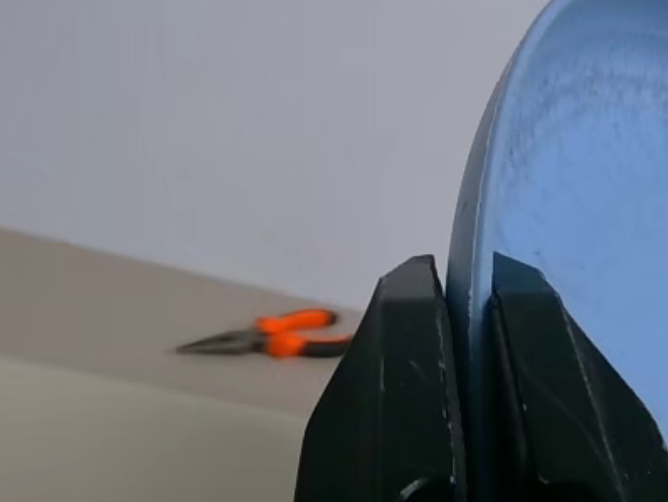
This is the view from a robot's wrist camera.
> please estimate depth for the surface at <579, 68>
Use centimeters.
Around 14.8 centimeters
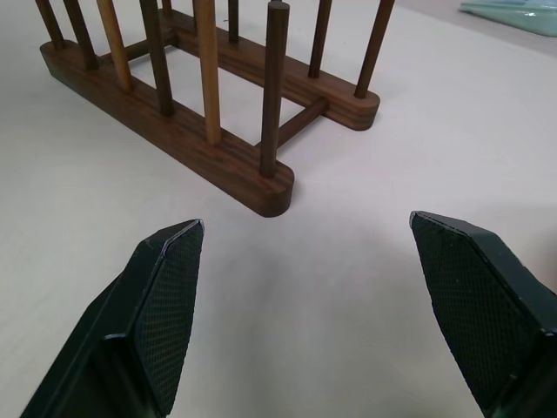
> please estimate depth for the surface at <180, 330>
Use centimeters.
Around 7.8 centimeters
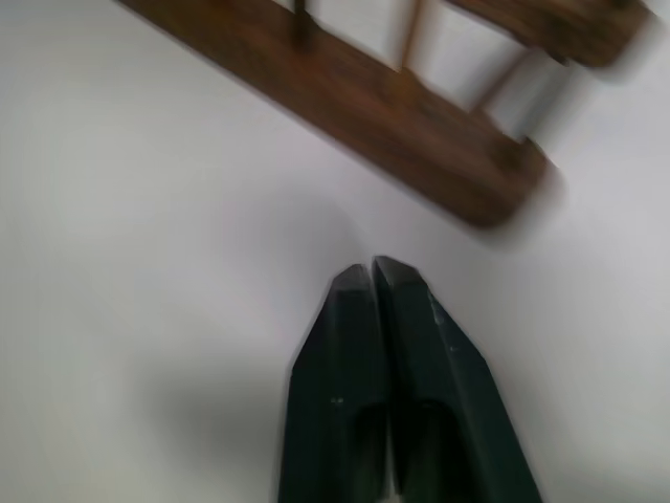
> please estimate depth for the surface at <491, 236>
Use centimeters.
Around 12.5 centimeters
